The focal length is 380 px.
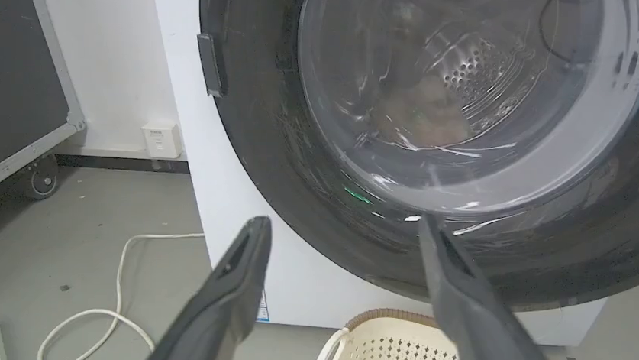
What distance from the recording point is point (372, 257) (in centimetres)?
46.0

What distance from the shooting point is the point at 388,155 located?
480mm

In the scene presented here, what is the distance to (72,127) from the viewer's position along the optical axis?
112.1 cm

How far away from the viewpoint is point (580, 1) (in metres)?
0.35

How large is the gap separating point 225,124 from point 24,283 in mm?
698

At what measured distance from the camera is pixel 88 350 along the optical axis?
65.3cm

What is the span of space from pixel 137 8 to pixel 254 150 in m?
0.76

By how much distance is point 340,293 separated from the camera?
1.917 ft

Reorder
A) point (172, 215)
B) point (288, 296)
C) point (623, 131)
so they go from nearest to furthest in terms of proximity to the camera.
point (623, 131)
point (288, 296)
point (172, 215)

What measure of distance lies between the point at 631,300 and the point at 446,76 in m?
0.66

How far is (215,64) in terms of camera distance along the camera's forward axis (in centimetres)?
39.8

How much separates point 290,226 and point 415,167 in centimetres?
17.9

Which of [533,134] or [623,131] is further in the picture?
[533,134]

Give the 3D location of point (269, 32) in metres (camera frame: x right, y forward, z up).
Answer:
(-0.051, 0.397, 0.151)

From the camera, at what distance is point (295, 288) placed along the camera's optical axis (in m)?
0.59

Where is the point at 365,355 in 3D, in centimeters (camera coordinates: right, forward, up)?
(6.6, 52.5, -25.7)

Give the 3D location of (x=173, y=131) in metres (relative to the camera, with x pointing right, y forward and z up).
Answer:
(-0.419, 1.116, 0.136)

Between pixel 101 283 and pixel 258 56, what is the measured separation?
2.163ft

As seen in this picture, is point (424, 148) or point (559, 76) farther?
point (424, 148)

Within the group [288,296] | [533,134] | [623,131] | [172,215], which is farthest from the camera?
[172,215]

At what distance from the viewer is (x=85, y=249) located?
35.45 inches

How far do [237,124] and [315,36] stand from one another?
129 millimetres

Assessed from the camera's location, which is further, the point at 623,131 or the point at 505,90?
the point at 505,90
